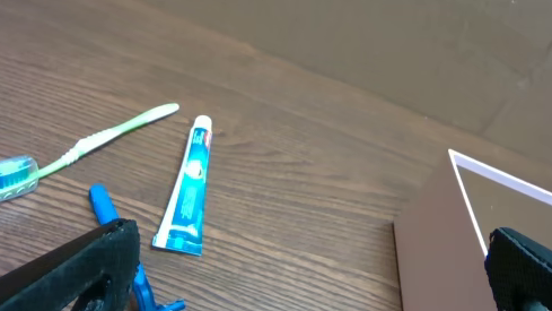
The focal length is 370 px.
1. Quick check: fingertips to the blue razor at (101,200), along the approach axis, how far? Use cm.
12.9 cm
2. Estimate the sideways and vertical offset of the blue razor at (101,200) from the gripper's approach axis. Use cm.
left 14.6 cm; down 9.5 cm
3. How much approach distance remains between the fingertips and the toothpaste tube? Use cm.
12.3 cm
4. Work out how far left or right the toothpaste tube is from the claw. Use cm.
left 9.3 cm
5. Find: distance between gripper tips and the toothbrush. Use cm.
24.2 cm
